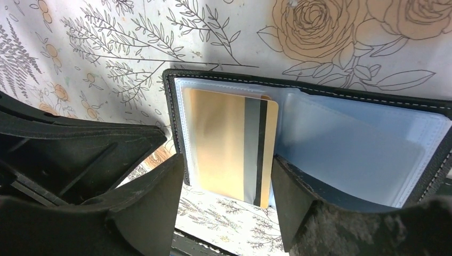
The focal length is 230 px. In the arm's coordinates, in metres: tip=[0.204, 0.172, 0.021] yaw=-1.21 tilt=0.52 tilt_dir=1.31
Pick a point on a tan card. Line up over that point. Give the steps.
Tan card: pixel (229, 144)
Going straight down, the gripper lands at: (228, 156)
Error right in the picture ≈ 0.000 m
Error up in the picture ≈ 0.009 m
Picture right, in the arm's axes = (cos(yaw), sin(yaw)) = (cos(-1.21), sin(-1.21)) = (0.353, -0.936)
Picture up, in the arm's axes = (-sin(yaw), cos(yaw)) = (0.936, 0.353)
Move = error right × picture right + error up × picture up = 0.000 × (0.353, -0.936) + 0.009 × (0.936, 0.353) = (0.008, 0.003) m
Goal = tip + move = (0.204, 0.172) + (0.008, 0.003) = (0.212, 0.175) m
Length of the move = √(0.008² + 0.003²) = 0.009 m
Already lined up (within 0.02 m)? 0.009 < 0.02, so yes
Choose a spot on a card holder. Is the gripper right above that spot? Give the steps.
Card holder: pixel (320, 89)
Going straight down, the gripper lands at: (228, 156)
Error right in the picture ≈ 0.046 m
Error up in the picture ≈ 0.050 m
Picture right, in the arm's axes = (cos(yaw), sin(yaw)) = (cos(-1.21), sin(-1.21)) = (0.353, -0.936)
Picture up, in the arm's axes = (-sin(yaw), cos(yaw)) = (0.936, 0.353)
Move = error right × picture right + error up × picture up = 0.046 × (0.353, -0.936) + 0.050 × (0.936, 0.353) = (0.063, -0.025) m
Goal = tip + move = (0.204, 0.172) + (0.063, -0.025) = (0.267, 0.147) m
Length of the move = √(0.063² + (-0.025)²) = 0.068 m
Lined up (within 0.02 m)? 0.068 ≥ 0.02, so no
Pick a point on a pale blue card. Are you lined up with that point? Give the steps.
Pale blue card: pixel (352, 154)
Going straight down, the gripper lands at: (228, 156)
Error right in the picture ≈ 0.069 m
Error up in the picture ≈ 0.020 m
Picture right, in the arm's axes = (cos(yaw), sin(yaw)) = (cos(-1.21), sin(-1.21)) = (0.353, -0.936)
Picture up, in the arm's axes = (-sin(yaw), cos(yaw)) = (0.936, 0.353)
Move = error right × picture right + error up × picture up = 0.069 × (0.353, -0.936) + 0.020 × (0.936, 0.353) = (0.043, -0.058) m
Goal = tip + move = (0.204, 0.172) + (0.043, -0.058) = (0.247, 0.114) m
Length of the move = √(0.043² + (-0.058)²) = 0.072 m
Lined up (within 0.02 m)? 0.072 ≥ 0.02, so no
